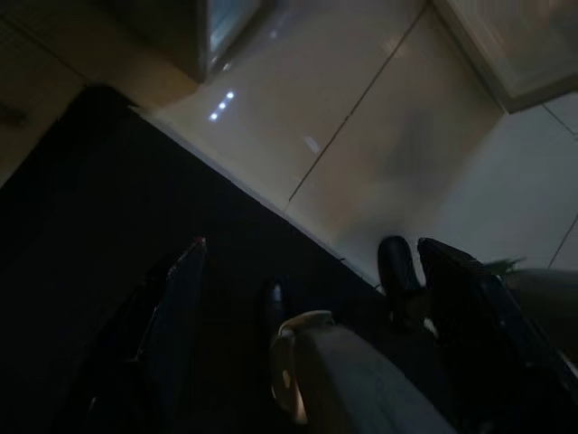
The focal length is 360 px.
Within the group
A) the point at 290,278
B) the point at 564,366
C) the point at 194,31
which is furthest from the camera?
the point at 290,278

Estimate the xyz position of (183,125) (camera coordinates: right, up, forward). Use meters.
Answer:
(-0.178, 0.155, 0.614)

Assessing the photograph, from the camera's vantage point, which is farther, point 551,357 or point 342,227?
point 342,227

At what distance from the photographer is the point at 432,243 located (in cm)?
10.5

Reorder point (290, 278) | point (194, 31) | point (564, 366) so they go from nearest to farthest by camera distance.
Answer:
point (564, 366)
point (194, 31)
point (290, 278)

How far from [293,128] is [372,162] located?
0.548ft

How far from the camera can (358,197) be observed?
69.6 centimetres

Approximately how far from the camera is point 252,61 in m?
0.640

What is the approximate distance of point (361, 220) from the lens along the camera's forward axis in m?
0.697

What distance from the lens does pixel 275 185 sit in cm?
65.7

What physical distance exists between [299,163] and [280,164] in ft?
0.118

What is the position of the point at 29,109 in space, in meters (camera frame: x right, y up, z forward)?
(-0.401, 0.165, 0.555)

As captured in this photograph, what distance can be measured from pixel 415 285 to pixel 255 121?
410 mm

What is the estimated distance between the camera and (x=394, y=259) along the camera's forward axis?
677mm

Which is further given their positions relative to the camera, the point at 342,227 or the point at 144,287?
the point at 342,227

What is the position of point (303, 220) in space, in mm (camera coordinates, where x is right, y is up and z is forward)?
(28, -7, 670)

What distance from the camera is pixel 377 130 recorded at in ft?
2.307

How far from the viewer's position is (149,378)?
0.068 m

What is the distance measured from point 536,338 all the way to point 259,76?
2.116 feet

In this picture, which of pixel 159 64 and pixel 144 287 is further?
pixel 159 64

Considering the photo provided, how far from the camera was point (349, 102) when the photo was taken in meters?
0.688

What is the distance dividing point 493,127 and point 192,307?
0.829m

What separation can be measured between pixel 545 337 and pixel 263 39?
67.3 cm
